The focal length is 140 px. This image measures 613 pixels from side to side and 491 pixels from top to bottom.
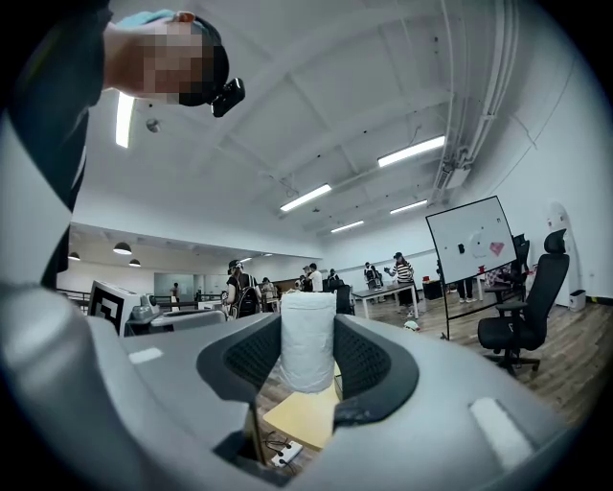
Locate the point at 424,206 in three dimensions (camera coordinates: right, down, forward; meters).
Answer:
(4.088, -1.330, 4.227)

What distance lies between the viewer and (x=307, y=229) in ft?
18.963

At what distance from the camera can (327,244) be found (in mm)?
6355

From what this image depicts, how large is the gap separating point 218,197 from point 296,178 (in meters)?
1.996

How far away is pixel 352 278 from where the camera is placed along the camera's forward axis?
5.663 metres

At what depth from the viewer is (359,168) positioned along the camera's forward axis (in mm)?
3081

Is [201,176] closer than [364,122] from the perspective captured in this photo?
No

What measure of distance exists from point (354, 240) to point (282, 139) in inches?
177.65

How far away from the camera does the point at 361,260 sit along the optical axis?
5530 millimetres

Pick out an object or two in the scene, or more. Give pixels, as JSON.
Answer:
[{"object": "table", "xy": [298, 418]}, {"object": "white power strip", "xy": [284, 452]}]

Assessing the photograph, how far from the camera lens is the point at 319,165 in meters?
2.982

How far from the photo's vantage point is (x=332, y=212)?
490.4cm

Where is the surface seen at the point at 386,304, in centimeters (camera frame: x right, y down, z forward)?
(239.2, 185.5, 397.1)

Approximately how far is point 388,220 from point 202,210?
229.04 inches

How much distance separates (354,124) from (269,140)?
154.1 centimetres

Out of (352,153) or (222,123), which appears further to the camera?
(352,153)

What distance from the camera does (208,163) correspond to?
7.987 ft

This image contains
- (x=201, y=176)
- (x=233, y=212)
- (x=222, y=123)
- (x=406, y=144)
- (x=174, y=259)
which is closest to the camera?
(x=222, y=123)
